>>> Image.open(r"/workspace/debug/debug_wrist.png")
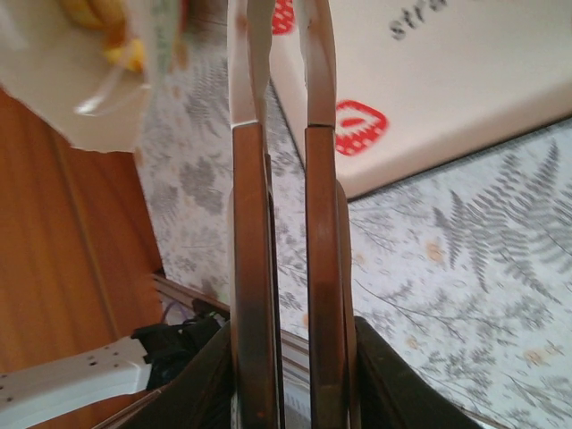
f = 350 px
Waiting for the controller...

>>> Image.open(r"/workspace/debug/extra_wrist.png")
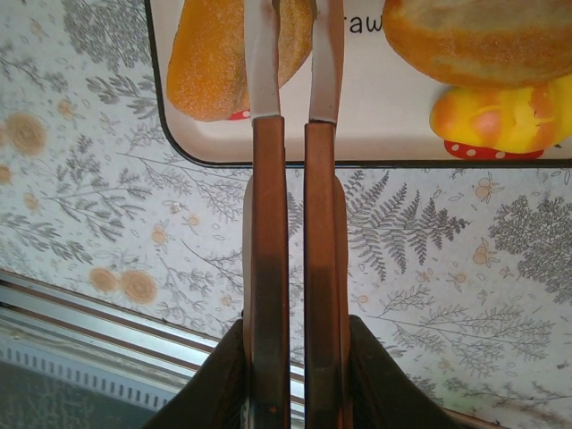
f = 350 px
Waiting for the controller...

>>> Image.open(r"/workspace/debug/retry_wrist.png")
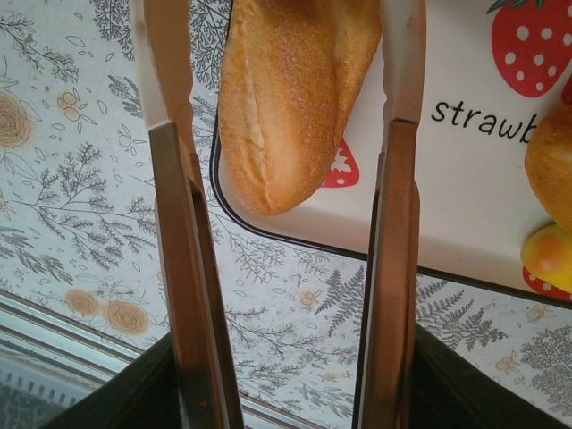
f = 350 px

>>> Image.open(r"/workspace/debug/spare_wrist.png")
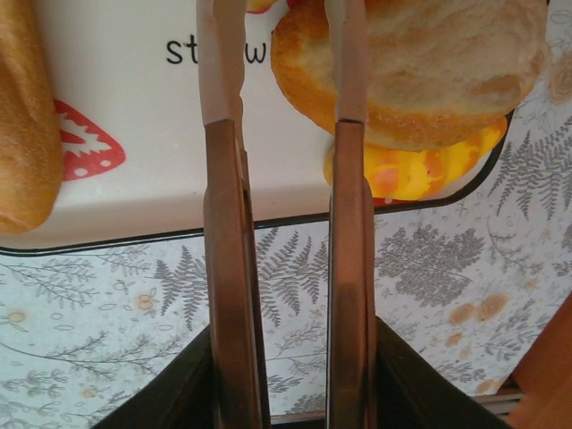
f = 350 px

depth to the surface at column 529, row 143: 29 cm.
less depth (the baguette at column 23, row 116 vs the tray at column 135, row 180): The baguette.
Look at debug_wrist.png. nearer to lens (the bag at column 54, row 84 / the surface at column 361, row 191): The surface at column 361, row 191.
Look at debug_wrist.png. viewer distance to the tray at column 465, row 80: 22 cm.
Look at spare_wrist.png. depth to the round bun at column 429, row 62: 15 cm.
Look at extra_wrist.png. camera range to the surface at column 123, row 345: 39 cm.
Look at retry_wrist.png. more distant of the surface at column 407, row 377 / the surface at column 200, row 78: The surface at column 200, row 78.
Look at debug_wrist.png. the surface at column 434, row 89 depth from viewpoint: 24 cm.
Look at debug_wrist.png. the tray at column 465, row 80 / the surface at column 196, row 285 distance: 57 cm.
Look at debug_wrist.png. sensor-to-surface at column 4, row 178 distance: 63 cm.
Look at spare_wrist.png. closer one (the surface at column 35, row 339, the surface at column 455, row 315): The surface at column 35, row 339.
